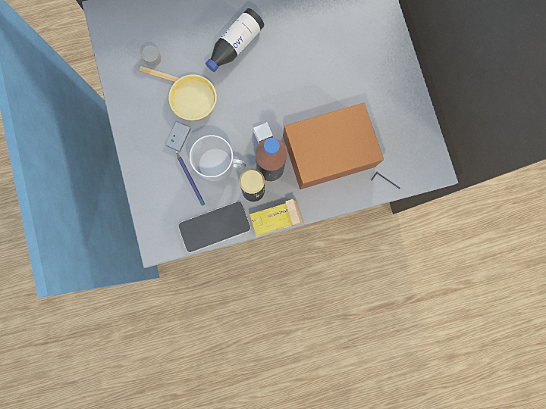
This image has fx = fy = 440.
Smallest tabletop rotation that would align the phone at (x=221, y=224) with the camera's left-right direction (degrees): 20°
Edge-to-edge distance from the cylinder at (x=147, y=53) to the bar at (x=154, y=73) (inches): 0.3 inches
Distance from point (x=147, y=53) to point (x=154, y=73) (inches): 1.9 inches
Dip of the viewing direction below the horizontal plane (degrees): 83°
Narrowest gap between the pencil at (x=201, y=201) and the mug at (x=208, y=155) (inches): 0.9 inches
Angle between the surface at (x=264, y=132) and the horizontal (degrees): 0°
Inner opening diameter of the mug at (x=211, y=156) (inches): 3.5 inches
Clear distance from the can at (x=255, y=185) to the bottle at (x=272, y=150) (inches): 0.4 inches
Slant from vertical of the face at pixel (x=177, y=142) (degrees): 88°
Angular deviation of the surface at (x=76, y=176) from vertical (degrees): 0°
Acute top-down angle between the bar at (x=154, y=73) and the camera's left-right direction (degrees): 18°
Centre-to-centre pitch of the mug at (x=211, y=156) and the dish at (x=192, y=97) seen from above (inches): 6.7 inches
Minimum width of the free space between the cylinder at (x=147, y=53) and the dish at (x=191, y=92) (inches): 2.8 inches
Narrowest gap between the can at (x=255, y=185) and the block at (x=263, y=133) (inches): 3.4 inches
